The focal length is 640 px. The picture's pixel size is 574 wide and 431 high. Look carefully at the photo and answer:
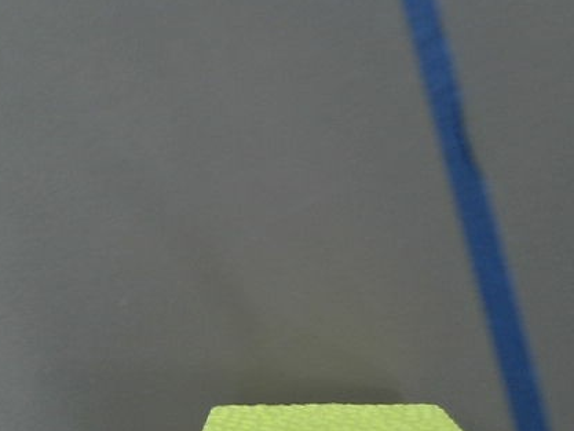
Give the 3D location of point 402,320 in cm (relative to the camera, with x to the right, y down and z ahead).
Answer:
(3.4, 3.1, 18.8)

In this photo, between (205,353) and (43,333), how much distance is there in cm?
4.8

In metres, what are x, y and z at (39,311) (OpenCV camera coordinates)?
(-0.072, 0.028, 0.187)

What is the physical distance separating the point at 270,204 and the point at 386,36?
0.203 ft

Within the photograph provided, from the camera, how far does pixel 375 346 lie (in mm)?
188

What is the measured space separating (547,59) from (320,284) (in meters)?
0.097

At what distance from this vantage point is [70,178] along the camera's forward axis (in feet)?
0.618

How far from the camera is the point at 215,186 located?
188mm

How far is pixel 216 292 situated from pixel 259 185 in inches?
1.33

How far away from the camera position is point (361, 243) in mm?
188

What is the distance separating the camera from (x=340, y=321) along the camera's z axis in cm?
18.8

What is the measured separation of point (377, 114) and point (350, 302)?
0.185 feet

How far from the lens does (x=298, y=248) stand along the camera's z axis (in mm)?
188

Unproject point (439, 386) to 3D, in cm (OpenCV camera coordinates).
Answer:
(4.5, 5.0, 18.8)

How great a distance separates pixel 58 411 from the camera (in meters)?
0.187

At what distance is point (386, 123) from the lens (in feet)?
0.625

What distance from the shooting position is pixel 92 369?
18.8cm

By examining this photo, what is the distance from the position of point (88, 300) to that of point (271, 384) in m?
0.059
